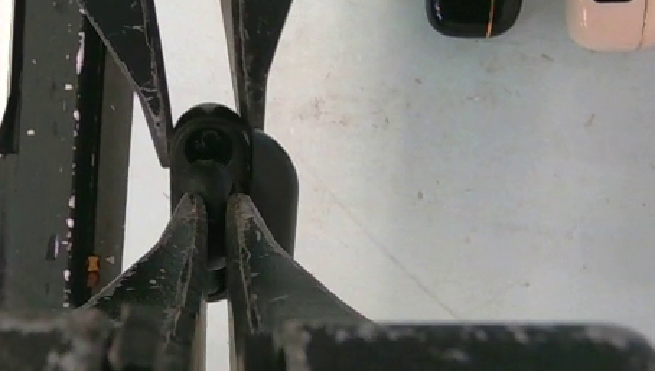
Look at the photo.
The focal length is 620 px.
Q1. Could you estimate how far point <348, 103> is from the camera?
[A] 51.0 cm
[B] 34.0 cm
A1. B

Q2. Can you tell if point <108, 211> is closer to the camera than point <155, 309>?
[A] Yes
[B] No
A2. B

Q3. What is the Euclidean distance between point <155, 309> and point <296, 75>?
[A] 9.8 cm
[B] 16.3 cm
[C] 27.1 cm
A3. C

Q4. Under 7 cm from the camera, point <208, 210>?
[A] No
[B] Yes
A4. A

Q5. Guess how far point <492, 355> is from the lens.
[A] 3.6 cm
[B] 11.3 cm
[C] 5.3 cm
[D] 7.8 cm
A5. A

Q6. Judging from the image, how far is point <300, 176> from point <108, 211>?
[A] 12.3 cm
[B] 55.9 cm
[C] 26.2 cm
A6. A

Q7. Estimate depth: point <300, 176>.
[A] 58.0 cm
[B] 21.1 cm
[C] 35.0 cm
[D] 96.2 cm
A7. C

